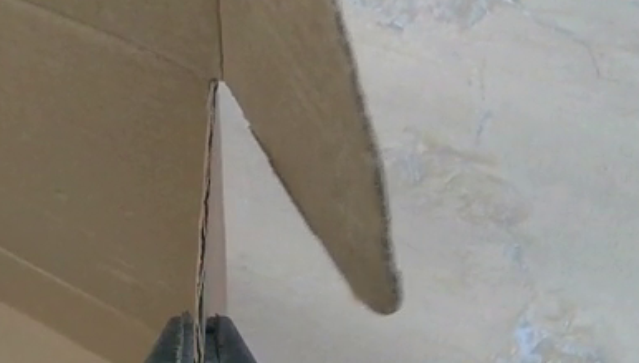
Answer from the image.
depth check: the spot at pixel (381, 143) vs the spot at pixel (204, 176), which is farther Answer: That's the spot at pixel (381, 143).
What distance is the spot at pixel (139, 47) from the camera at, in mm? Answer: It's 133 millimetres away.
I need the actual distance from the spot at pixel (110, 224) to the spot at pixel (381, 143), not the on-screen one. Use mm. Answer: roughly 234 millimetres
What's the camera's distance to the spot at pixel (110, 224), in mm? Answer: About 205 millimetres from the camera.
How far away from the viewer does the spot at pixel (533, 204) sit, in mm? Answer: 404 millimetres from the camera.
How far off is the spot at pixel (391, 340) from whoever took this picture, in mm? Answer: It's 358 millimetres away.
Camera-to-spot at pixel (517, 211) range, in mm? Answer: Roughly 402 millimetres.
